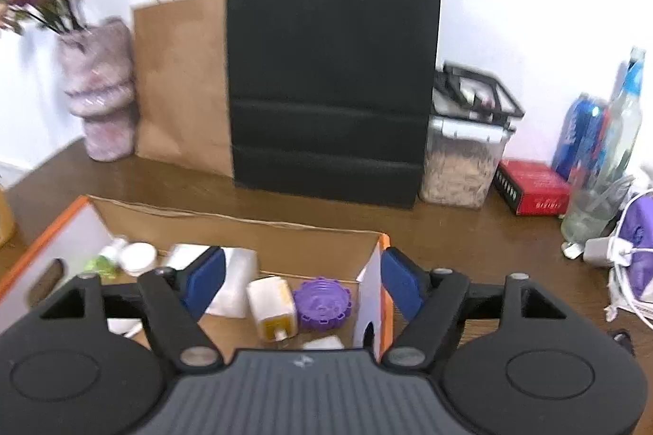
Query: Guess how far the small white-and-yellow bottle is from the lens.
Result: The depth is 0.270 metres.
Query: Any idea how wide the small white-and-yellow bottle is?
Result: It's about 0.035 metres across.
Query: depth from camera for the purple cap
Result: I'd say 0.291 metres.
